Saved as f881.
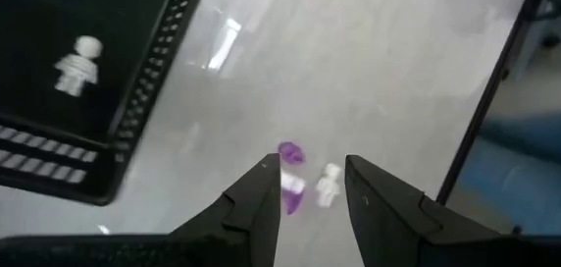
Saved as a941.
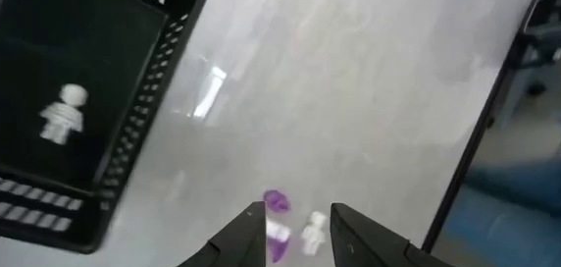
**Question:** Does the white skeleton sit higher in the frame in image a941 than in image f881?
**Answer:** No

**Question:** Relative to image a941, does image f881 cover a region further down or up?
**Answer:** Down

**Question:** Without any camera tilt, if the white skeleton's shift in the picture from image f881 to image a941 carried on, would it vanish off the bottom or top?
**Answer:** Bottom

